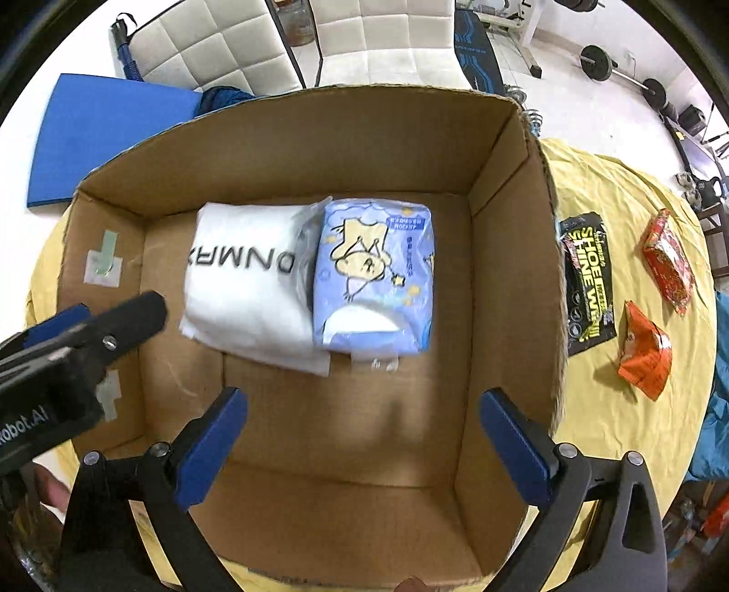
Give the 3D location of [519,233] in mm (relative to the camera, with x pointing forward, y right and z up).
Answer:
(124, 81, 39)

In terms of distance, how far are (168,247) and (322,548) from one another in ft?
0.93

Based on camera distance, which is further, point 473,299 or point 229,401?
point 473,299

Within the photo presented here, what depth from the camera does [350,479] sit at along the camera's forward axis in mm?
197

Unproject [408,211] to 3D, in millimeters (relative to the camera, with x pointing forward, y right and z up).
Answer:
(165, 29, 61)

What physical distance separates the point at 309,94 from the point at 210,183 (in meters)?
0.12

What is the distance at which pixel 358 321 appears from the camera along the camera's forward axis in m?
0.16

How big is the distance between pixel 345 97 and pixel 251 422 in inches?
9.37

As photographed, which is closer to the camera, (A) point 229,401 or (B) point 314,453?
(A) point 229,401

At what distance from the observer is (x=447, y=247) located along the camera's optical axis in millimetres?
198

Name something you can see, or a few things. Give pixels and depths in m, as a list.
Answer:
- cardboard box (515, 191): 0.122 m
- black wipes pack (588, 287): 0.178 m
- white packet (246, 292): 0.160 m

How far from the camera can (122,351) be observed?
0.07 metres

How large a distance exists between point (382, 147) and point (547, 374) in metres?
0.15

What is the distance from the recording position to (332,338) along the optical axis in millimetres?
165

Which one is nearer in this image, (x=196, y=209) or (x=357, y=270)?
(x=357, y=270)

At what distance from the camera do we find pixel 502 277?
0.485ft

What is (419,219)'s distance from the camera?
6.49 inches

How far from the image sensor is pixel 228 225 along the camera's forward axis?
0.17 metres
